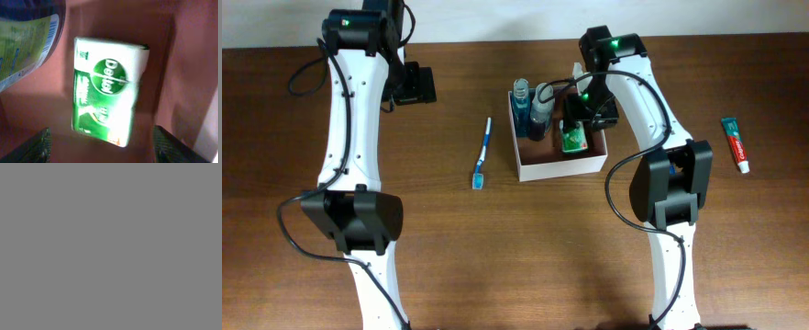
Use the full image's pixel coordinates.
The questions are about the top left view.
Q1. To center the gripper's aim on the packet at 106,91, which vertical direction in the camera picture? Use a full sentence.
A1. The gripper, to aim squarely at the packet at 106,91, must move in the image up.

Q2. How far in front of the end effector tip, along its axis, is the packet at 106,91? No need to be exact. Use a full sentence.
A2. In the pointing direction, the distance still to close between the jaws and the packet at 106,91 is 4 centimeters.

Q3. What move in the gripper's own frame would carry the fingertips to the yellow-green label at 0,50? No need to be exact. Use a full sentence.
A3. The arm brings its fingertips to the yellow-green label at 0,50 by translating the gripper 5 centimeters left, 5 centimeters up and 0 centimeters forward.

